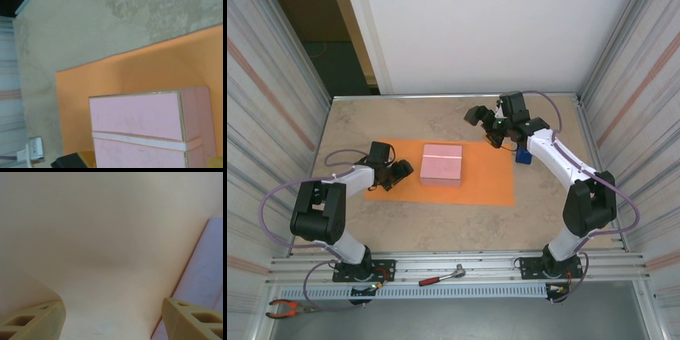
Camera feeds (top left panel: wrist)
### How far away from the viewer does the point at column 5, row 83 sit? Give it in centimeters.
71.6cm

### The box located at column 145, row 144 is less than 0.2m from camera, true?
No

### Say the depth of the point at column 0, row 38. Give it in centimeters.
72.4cm

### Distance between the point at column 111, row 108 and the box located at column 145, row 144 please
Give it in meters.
0.065m

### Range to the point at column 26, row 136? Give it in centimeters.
73.7cm

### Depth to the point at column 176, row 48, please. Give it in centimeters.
29.6cm

